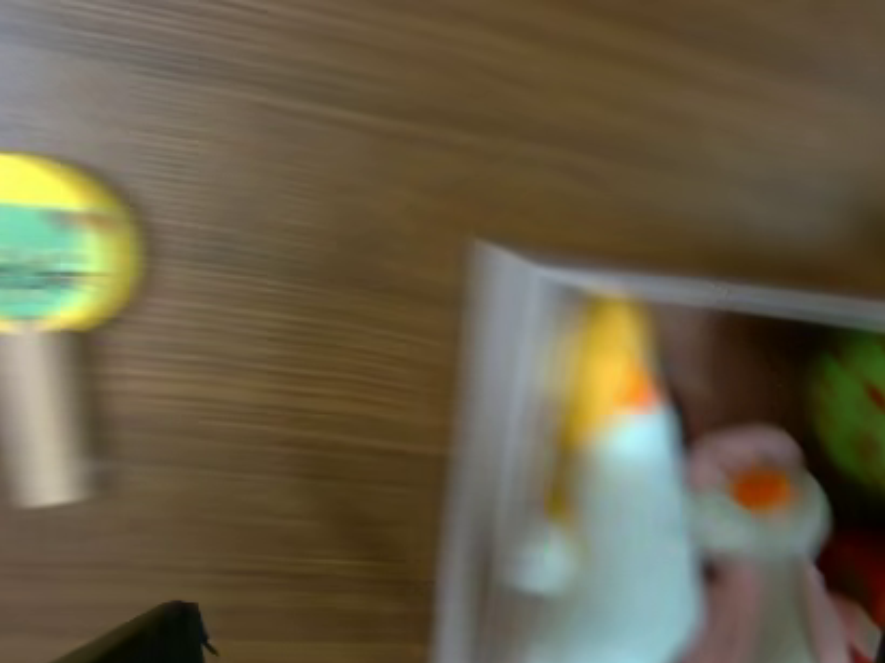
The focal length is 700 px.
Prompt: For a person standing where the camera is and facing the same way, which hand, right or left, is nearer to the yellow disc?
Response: Left

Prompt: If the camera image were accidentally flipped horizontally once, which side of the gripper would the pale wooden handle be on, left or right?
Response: Right

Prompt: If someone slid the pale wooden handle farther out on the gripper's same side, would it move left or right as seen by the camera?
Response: Left

